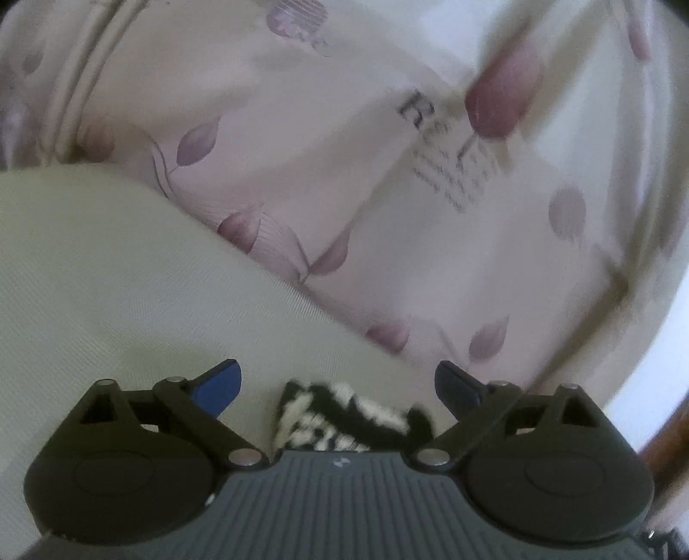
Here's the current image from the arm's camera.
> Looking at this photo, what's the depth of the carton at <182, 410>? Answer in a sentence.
I'd need a view that shows the carton, and this one doesn't.
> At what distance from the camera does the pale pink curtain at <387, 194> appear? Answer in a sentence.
Relative to the camera, the pale pink curtain at <387, 194> sits at a depth of 35.1 cm.
